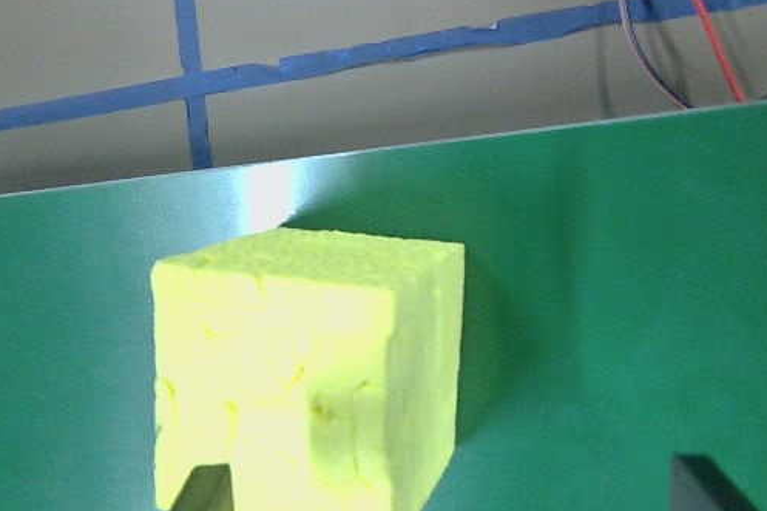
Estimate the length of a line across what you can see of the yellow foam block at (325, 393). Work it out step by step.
True size ~ 7.9 cm
Edge pixels: (156, 384), (455, 401)
Apparent size = sqrt((455 - 156)**2 + (401 - 384)**2) = 299 px
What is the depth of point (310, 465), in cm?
16.4
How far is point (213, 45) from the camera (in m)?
0.299
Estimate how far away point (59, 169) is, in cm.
33.0
